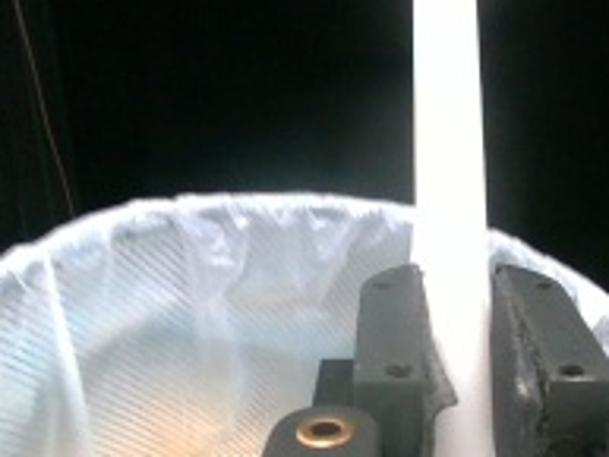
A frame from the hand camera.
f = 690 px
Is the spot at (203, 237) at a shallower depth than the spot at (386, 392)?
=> no
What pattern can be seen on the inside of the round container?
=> It has a pattern of fine, closely spaced lines.
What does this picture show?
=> A dark gripper holds a long, bright white object in front of a round, open container with a translucent liner, against a black background.
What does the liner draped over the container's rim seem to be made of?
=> It seems to be made of thin, translucent plastic.
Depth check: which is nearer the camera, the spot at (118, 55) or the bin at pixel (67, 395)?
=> It's the bin at pixel (67, 395).
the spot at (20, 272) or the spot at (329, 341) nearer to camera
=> I'd say the spot at (20, 272).
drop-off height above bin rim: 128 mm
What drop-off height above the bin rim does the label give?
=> The label gives a drop-off height of 128 mm.
